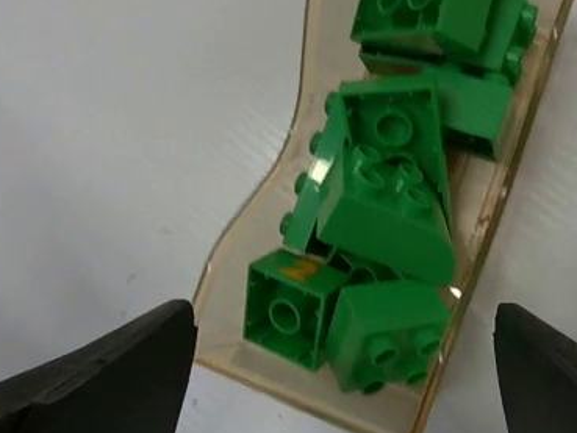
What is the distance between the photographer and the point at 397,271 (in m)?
0.197

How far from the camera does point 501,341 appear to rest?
131 mm

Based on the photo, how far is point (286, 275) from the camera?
205 mm

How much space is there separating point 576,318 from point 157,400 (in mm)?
157

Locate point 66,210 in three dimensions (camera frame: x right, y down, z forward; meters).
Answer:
(-0.101, -0.003, 0.297)

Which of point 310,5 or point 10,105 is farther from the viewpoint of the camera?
point 10,105

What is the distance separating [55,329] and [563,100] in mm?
239

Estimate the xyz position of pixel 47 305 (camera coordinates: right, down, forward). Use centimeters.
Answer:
(-10.9, 4.1, 29.3)

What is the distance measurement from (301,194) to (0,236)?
0.545 ft

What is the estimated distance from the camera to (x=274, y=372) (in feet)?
0.658

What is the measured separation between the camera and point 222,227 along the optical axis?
0.267 m

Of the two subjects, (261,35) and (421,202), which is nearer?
(421,202)

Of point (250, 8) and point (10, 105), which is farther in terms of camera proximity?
point (10, 105)

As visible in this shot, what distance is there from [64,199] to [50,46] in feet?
0.251

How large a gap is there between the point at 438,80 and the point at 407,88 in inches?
0.75

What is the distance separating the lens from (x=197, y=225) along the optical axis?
0.890ft

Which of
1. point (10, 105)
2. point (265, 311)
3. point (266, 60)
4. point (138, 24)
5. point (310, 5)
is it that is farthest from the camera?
point (10, 105)

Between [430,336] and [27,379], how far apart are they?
120mm

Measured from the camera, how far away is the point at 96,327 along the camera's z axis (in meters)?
0.282

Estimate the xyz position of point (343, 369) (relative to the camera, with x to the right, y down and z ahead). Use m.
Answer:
(0.018, 0.049, 0.193)

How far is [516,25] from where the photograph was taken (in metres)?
0.198

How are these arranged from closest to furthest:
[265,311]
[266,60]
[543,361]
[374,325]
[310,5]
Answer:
[543,361]
[374,325]
[265,311]
[310,5]
[266,60]

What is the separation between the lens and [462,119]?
0.199 m
